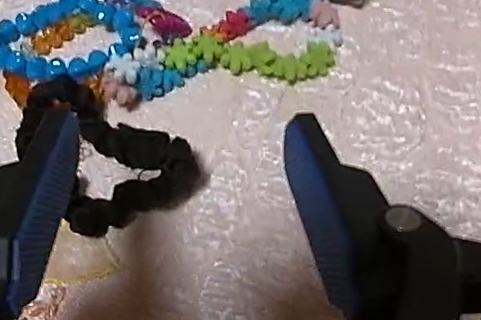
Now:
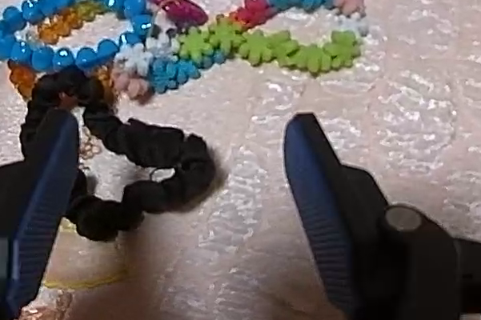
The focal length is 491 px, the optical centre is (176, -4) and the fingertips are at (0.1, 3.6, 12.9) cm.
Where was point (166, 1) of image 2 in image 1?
[152, 14]
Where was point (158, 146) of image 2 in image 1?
[146, 149]
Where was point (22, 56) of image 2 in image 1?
[17, 65]
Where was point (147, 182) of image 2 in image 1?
[136, 181]
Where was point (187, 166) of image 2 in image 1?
[172, 167]
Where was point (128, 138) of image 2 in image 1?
[117, 142]
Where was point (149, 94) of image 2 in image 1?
[136, 101]
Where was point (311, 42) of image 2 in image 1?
[288, 52]
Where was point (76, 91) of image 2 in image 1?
[68, 98]
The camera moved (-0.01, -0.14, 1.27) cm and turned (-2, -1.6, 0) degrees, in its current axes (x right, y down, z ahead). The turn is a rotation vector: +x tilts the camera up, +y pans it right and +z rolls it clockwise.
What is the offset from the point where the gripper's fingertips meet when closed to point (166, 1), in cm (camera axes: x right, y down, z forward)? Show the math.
In image 1: (152, 14)
Lens distortion: small
Corrected for the turn = (152, 14) rotated by (2, 1.6, 0) degrees = (166, -3)
Parallax in y = -3 − 1 = -4 px, too small to triangulate
Depth by eye ≈ 19.3 cm
Right of the camera = (x − centre x) × depth ÷ focal length = (166 − 176) × 19.3 ÷ 491 = -0.4 cm
Down from the camera = (y − centre y) × depth ÷ focal length = (1 − (-4)) × 19.3 ÷ 491 = 0.2 cm
Offset = (right, down, depth) − fingertips = (-0.4, 0.2, 19.3) − (0.1, 3.6, 12.9) = (-0.5, -3.4, 6.4) cm
Between the fingers? no
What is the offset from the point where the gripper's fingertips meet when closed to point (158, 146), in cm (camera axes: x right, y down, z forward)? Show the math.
In image 1: (146, 149)
Lens distortion: small
Corrected for the turn = (146, 149) rotated by (2, 1.6, 0) degrees = (160, 130)
Parallax in y = 130 − 146 = -16 px
Pixels from centre = 130 − (-4) = 134 px
Depth = (focal length × move down − pixels from centre × move ahead) ÷ parallax = (491 × (-0.14) − 134 × 1.27) ÷ (-16) = (-68.74 − 170.18) ÷ (-16) = -238.92 ÷ (-16) = 14.9 cm
Right of the camera ≈ -0.6 cm
Down from the camera ≈ 4.7 cm
Offset = (right, down, depth) − fingertips = (-0.6, 4.7, 14.9) − (0.1, 3.6, 12.9) = (-0.7, 1.1, 2.0) cm
Between the fingers? no
